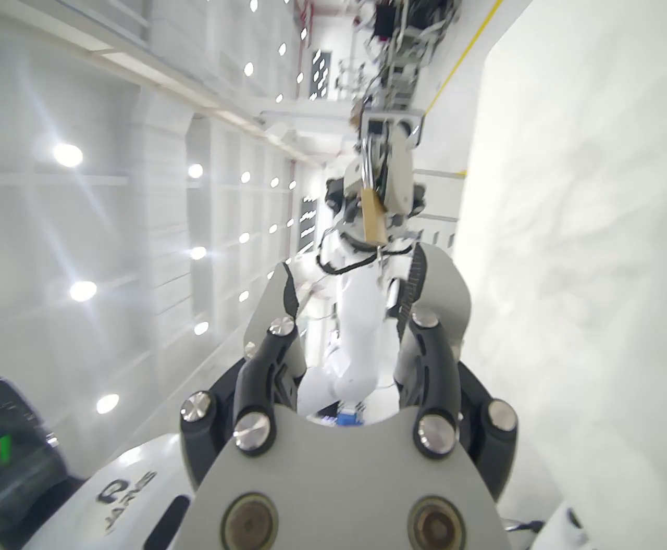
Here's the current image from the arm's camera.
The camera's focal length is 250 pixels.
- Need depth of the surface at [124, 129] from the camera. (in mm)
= 3262
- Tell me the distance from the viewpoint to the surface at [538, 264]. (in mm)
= 321
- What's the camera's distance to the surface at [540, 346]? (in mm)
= 300
